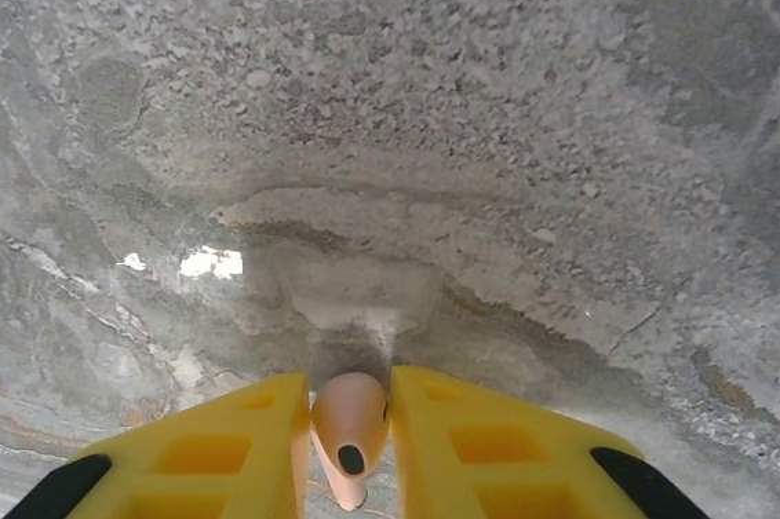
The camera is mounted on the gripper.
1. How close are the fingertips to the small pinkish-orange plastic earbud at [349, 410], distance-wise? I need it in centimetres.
0.4
